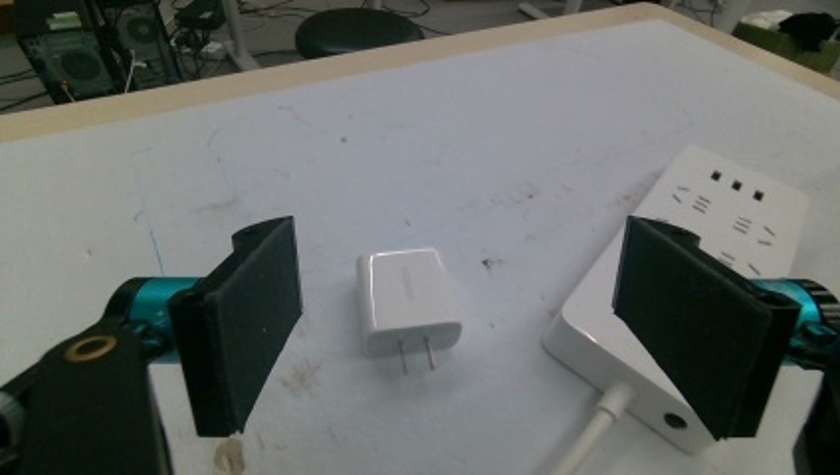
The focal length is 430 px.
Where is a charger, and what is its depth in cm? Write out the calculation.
Location: (409, 321)
Opposite edges: (404, 252), (414, 350)
Apparent span = √((414 - 404)² + (350 - 252)²) = 99 px
True span ≈ 5.1 cm
Depth = focal length × true span / apparent span = 430 × 5.1 / 99 = 22.2 cm
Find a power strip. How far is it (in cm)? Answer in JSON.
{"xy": [710, 196], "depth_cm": 28.3}
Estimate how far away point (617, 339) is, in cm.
20.2
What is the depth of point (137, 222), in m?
0.264
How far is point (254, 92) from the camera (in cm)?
37.9
